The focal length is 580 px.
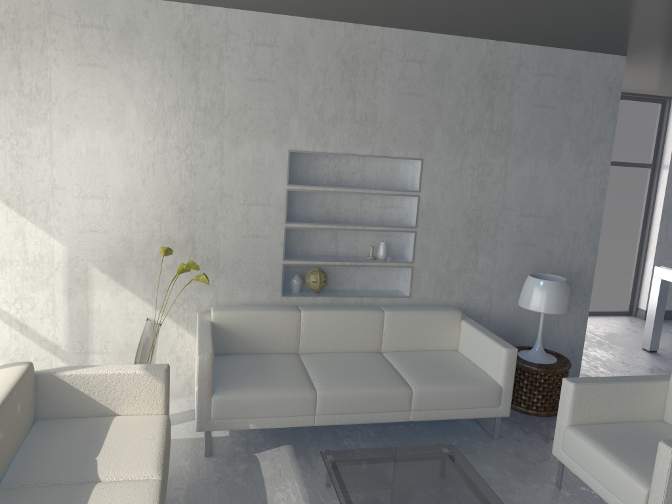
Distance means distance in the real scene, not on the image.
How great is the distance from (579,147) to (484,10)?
1.55 meters

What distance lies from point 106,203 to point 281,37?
1498mm

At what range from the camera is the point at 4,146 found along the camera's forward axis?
3.41 m

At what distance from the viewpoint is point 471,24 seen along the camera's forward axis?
3546mm

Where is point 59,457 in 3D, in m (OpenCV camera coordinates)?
(-1.14, 0.84, 2.39)

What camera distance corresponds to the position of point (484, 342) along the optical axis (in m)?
3.72

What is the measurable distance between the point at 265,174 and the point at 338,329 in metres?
1.12

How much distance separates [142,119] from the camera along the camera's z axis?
3.55m

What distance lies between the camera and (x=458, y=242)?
4185 mm

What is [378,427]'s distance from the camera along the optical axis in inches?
144

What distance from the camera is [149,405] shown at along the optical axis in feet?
9.31

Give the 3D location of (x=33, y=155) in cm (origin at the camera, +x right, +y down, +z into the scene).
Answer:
(-179, -57, 345)

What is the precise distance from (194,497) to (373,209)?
2.26 meters

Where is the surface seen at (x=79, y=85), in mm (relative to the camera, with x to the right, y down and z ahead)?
(-1514, -983, 3438)

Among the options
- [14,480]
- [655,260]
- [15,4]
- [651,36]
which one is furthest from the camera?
[655,260]

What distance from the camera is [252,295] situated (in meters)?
3.91

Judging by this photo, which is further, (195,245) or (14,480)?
(195,245)

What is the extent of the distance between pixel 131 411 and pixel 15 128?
6.00 ft

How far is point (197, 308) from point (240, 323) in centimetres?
36

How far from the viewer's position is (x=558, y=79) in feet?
13.5

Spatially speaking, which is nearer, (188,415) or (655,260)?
(188,415)

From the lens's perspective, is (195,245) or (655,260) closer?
(195,245)

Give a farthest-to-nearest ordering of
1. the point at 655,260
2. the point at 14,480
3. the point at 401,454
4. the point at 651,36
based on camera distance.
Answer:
1. the point at 655,260
2. the point at 651,36
3. the point at 401,454
4. the point at 14,480
